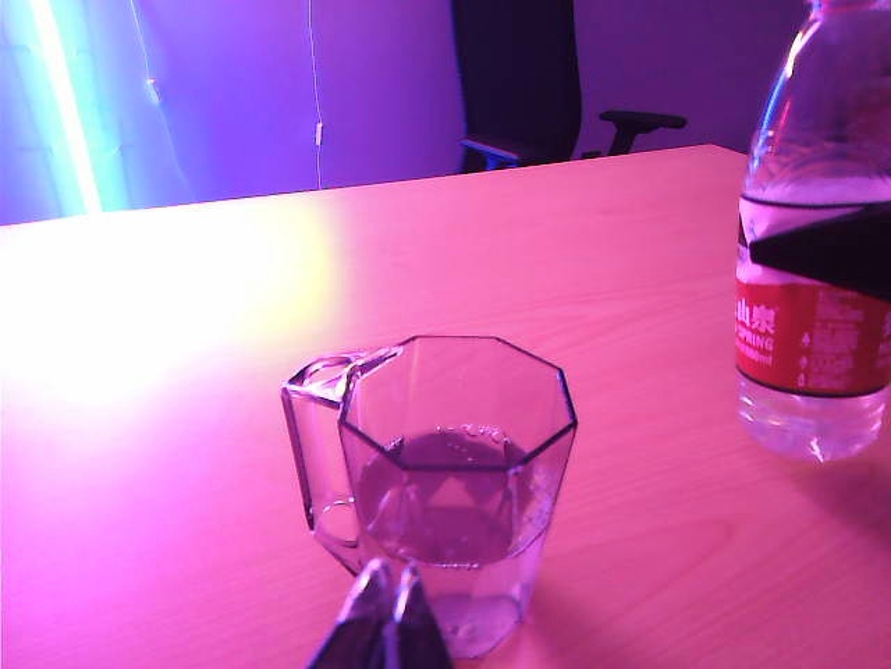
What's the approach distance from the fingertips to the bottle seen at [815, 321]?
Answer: around 178 millimetres
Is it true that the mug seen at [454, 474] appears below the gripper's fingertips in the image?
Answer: nope
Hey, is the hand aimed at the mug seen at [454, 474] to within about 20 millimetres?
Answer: nope
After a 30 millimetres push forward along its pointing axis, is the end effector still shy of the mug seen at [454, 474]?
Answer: yep
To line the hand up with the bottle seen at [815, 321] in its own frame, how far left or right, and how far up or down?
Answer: 161 millimetres to the right, then 47 millimetres down
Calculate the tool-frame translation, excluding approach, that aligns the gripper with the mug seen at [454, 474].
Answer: 8 millimetres to the right, then 45 millimetres down
